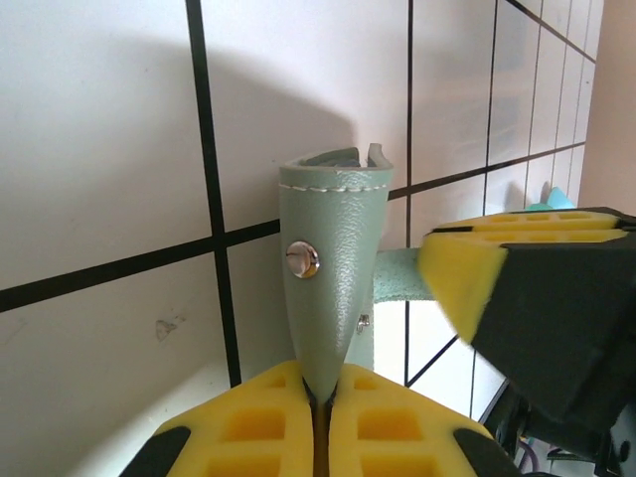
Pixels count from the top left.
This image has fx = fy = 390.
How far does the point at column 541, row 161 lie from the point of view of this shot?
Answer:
roughly 0.351 m
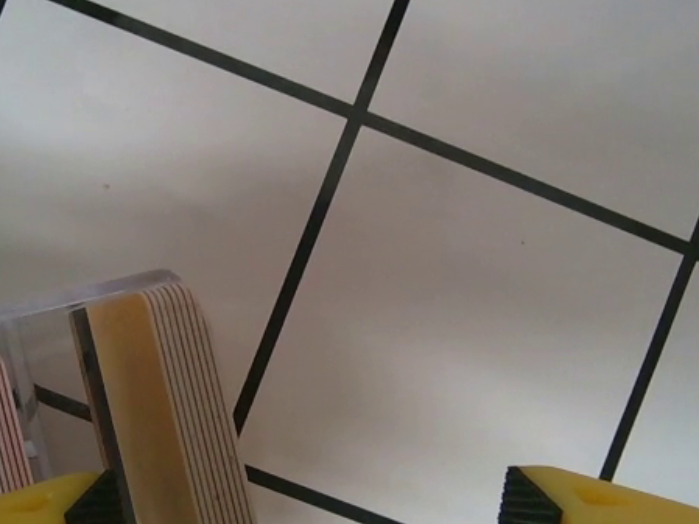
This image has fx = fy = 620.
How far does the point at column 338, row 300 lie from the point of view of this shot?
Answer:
roughly 0.165 m
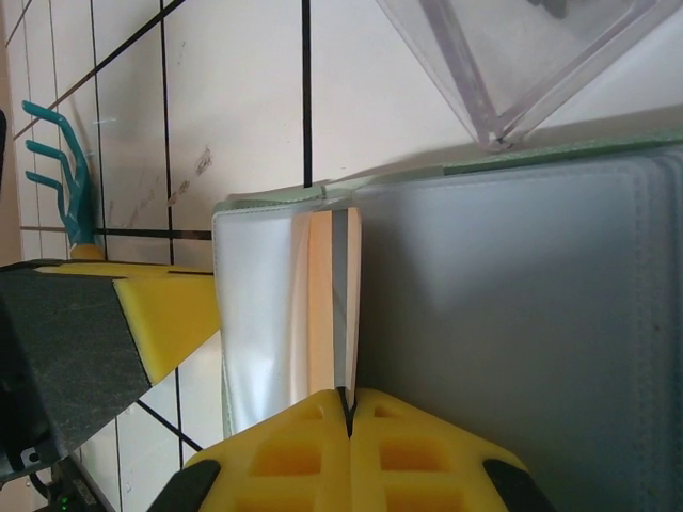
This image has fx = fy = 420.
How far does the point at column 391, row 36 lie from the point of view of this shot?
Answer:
roughly 0.104 m
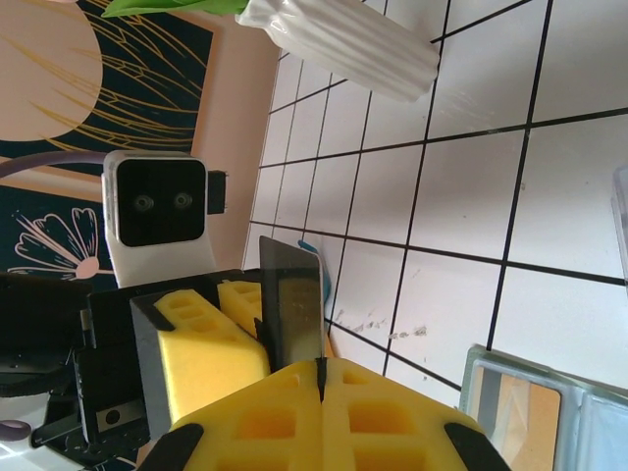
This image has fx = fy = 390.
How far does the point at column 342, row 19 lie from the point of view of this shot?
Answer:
roughly 0.303 m
